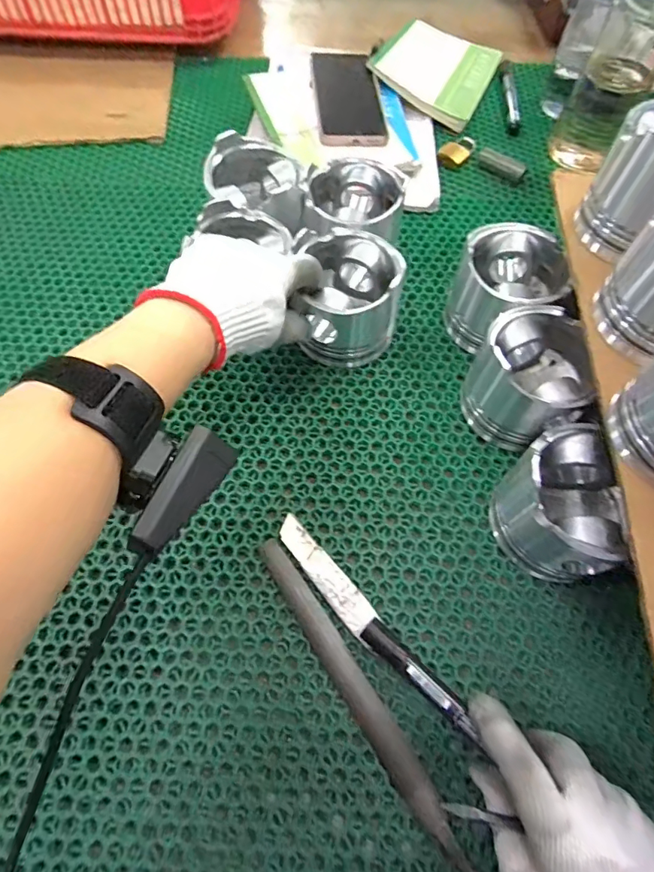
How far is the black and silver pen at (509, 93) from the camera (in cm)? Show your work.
Opposite edges: (505, 60), (515, 135)
Physical size parallel to the image plane ≈ 10.1 cm
Apparent size = sqrt((515 - 505)^2 + (135 - 60)^2) = 76 px
Focal length ≈ 470 px
Depth = focal length * physical size / apparent size = 470 * 10.1 / 76 = 62.5 cm
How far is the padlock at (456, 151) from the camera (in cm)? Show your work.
Opposite edges: (437, 152), (473, 152)
Physical size parallel to the image plane ≈ 4.3 cm
Apparent size = 473 - 437 = 36 px
Depth = focal length * physical size / apparent size = 470 * 4.3 / 36 = 56.1 cm
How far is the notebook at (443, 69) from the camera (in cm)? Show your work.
Opposite edges: (379, 47), (480, 102)
Physical size parallel to the image plane ≈ 15.6 cm
Apparent size = sqrt((480 - 379)^2 + (102 - 47)^2) = 115 px
Depth = focal length * physical size / apparent size = 470 * 15.6 / 115 = 63.8 cm
